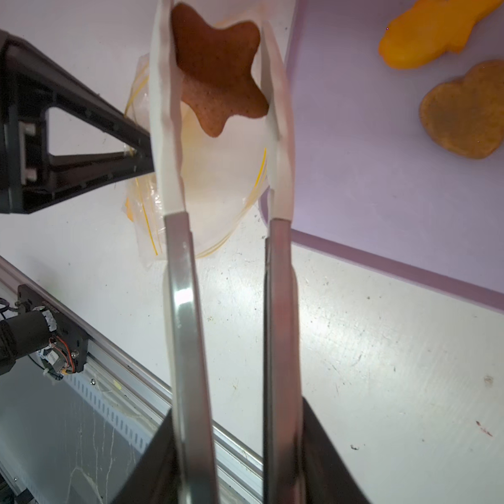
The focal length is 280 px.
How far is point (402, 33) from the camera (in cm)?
18.9
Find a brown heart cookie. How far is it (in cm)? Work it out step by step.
Pixel: (468, 109)
Edges: (459, 78), (496, 148)
Apparent span = √((496 − 459)² + (148 − 78)²) = 79 px
Physical span ≈ 4.8 cm
Distance from the camera = focal length × physical span / apparent span = 280 × 4.8 / 79 = 17.0 cm
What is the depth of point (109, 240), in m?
0.39
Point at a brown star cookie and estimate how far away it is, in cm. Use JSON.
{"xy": [224, 82], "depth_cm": 12.1}
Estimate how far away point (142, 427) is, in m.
0.40
